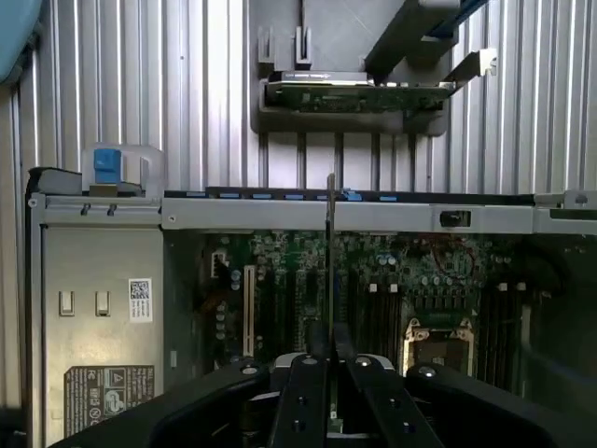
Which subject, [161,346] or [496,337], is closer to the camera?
[161,346]

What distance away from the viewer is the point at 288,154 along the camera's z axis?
0.379 m

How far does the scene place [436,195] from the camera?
1.233 feet

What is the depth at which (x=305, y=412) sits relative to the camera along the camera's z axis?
0.263ft

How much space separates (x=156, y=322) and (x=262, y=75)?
0.867ft

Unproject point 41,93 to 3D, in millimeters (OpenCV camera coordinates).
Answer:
(-249, -131, 353)

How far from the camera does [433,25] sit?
26.8 centimetres

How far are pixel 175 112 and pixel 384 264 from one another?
25.9 centimetres

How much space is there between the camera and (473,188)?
1.314 feet

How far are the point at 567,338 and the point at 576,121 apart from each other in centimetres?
24.1

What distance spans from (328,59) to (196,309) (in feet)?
0.900

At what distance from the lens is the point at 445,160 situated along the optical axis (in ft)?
1.301

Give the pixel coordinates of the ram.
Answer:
[329, 243]

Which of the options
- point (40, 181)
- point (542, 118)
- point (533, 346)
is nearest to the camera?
point (40, 181)

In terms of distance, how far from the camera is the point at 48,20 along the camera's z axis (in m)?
0.352

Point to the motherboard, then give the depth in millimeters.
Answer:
(298, 289), 368 millimeters

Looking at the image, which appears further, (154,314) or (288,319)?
(288,319)

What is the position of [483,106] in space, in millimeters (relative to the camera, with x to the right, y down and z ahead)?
(203, -133, 398)

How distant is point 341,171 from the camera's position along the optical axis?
38.6 cm
